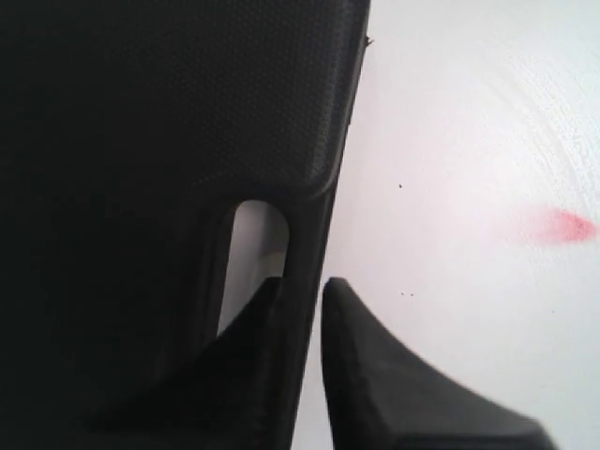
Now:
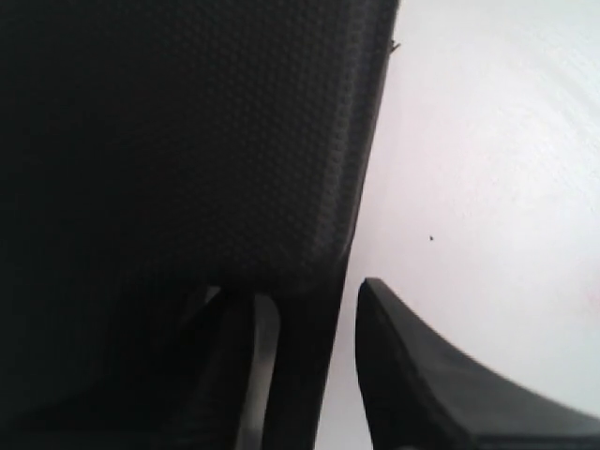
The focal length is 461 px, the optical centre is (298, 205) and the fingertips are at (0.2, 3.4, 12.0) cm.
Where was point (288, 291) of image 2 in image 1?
[295, 199]
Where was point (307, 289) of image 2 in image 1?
[308, 199]
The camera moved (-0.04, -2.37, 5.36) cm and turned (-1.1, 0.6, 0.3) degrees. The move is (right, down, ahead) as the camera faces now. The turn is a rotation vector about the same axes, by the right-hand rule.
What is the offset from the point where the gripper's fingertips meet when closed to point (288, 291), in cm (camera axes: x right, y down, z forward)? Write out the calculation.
In image 1: (295, 199)
Lens distortion: small
Corrected for the turn = (295, 199) rotated by (1.1, -0.6, -0.3) degrees = (290, 190)
Shift in y = 190 - 291 = -101 px
Pixels from centre = 190 - 205 = -15 px
Depth = (focal length × move down - pixels from centre × move ahead) / shift = (461 × (-2.37) - (-15) × 5.36) / (-101) = (-1092.57 - (-80.4)) / (-101) = -1012.17 / (-101) = 10.0 cm
Right of the camera = (x - centre x) × depth / focal length = (288 - 298) × 10.0 / 461 = -0.2 cm
Down from the camera = (y - centre y) × depth / focal length = (291 - 205) × 10.0 / 461 = 1.9 cm
From the fingertips = (right, down, depth) - fingertips = (-0.2, 1.9, 10.0) - (0.2, 3.4, 12.0) = (-0.4, -1.5, -2.0) cm
Between the fingers? no
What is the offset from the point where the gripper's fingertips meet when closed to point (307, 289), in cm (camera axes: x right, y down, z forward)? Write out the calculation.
In image 1: (308, 199)
Lens distortion: small
Corrected for the turn = (308, 199) rotated by (1.1, -0.6, -0.3) degrees = (303, 190)
Shift in y = 190 - 289 = -99 px
Pixels from centre = 190 - 205 = -15 px
Depth = (focal length × move down - pixels from centre × move ahead) / shift = (461 × (-2.37) - (-15) × 5.36) / (-99) = (-1092.57 - (-80.4)) / (-99) = -1012.17 / (-99) = 10.2 cm
Right of the camera = (x - centre x) × depth / focal length = (307 - 298) × 10.2 / 461 = 0.2 cm
Down from the camera = (y - centre y) × depth / focal length = (289 - 205) × 10.2 / 461 = 1.9 cm
From the fingertips = (right, down, depth) - fingertips = (0.2, 1.9, 10.2) - (0.2, 3.4, 12.0) = (0.0, -1.5, -1.8) cm
Between the fingers? no
